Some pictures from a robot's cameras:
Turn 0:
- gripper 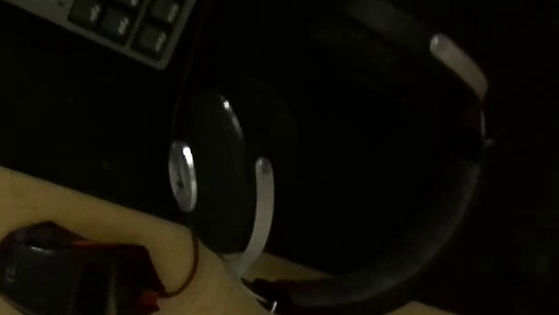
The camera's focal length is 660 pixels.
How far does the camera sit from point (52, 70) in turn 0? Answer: 419 mm.
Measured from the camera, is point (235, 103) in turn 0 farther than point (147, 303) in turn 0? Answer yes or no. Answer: No.
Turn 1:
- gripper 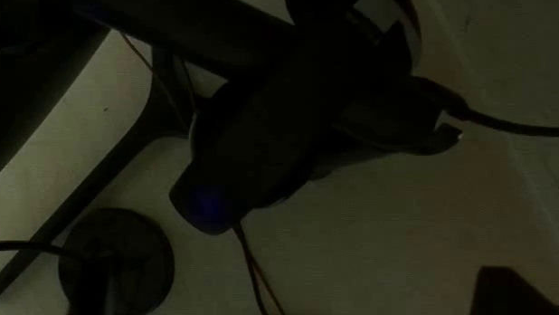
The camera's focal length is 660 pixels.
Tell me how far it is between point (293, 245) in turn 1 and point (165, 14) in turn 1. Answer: 363 mm.
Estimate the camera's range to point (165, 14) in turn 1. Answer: 355 mm.
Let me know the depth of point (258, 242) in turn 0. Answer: 378 mm.
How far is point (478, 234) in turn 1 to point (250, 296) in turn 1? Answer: 225 mm.
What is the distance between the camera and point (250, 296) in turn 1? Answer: 663 mm.
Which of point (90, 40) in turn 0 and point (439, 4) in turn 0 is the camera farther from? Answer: Point (439, 4) in turn 0.
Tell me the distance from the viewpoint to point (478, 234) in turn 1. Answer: 663 mm.
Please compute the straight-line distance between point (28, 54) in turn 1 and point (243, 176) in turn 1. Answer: 159 mm.
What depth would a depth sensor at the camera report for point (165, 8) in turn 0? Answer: 405 mm.
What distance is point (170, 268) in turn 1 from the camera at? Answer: 668 mm.
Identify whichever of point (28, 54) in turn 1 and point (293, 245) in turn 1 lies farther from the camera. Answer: Point (293, 245) in turn 1.
